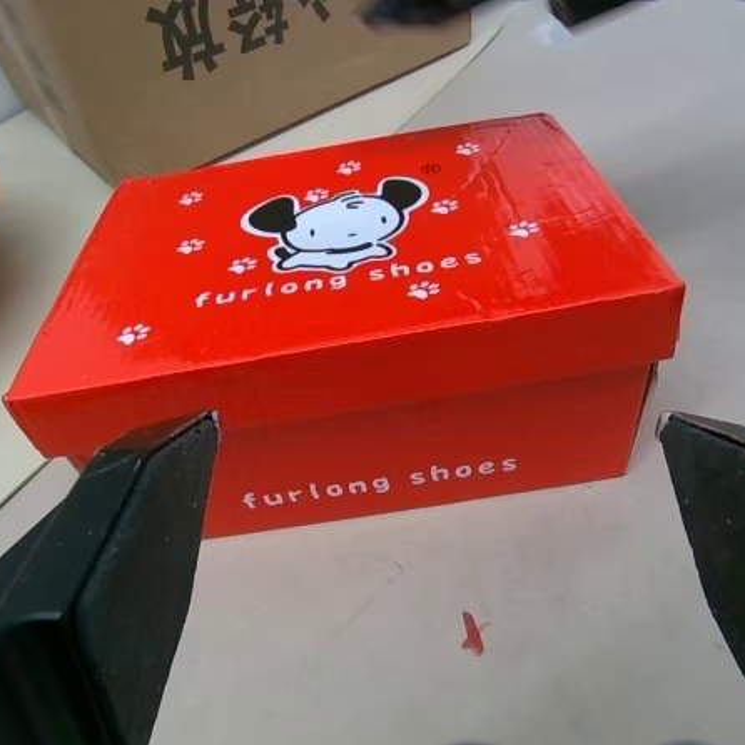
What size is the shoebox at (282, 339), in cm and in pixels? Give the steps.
Physical size ≈ 20.5 cm
Edges: (14, 381), (678, 279)
Apparent size = √((678 − 14)² + (381 − 279)²) = 672 px
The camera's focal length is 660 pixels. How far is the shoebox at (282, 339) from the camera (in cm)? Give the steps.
Depth = focal length × physical size ÷ apparent size = 660 × 20.5 ÷ 672 = 20.1 cm
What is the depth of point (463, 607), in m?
0.226
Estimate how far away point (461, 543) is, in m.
0.243
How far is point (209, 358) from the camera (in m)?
0.198
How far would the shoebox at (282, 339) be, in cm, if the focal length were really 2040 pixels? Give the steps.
Depth = focal length × physical size ÷ apparent size = 2040 × 20.5 ÷ 672 = 62.2 cm
